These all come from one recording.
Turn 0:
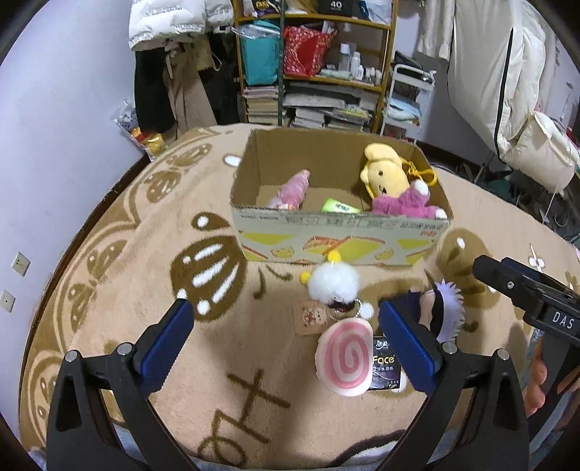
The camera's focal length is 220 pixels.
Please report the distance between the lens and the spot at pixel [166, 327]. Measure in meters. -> 0.077 m
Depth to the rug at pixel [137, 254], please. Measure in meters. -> 0.289 m
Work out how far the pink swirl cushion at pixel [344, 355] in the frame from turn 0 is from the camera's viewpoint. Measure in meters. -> 0.183 m
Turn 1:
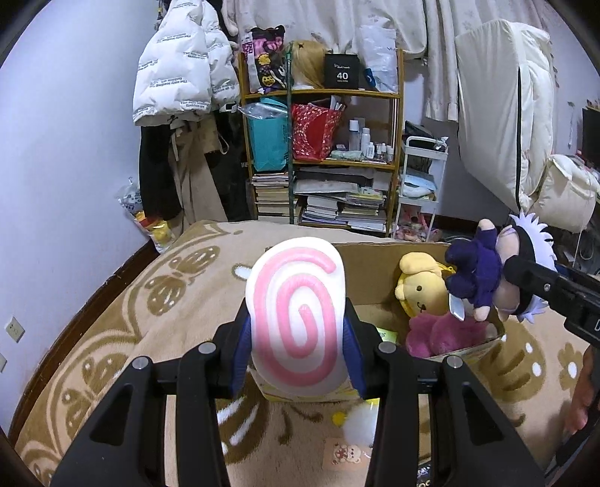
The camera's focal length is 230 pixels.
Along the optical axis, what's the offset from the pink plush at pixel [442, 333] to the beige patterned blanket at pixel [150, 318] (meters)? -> 0.130 m
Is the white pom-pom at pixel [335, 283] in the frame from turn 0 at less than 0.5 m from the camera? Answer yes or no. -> yes
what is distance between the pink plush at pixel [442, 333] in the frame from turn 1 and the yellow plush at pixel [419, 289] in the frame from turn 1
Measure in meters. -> 0.068 m
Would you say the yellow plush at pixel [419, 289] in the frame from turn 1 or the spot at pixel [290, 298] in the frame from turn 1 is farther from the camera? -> the yellow plush at pixel [419, 289] in the frame from turn 1
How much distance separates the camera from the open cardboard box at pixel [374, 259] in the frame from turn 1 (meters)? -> 0.267 m
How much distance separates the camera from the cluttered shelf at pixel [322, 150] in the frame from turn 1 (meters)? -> 0.949 m
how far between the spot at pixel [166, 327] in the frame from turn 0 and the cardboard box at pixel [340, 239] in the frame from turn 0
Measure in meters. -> 0.195 m
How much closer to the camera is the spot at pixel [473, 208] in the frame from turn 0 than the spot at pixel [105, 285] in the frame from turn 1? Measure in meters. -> 0.490 m
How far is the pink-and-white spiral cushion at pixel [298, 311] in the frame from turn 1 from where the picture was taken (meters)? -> 0.101 m
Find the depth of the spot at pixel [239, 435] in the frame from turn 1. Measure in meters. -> 0.180 m
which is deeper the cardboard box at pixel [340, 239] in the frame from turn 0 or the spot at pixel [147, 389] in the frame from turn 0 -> the cardboard box at pixel [340, 239] in the frame from turn 0
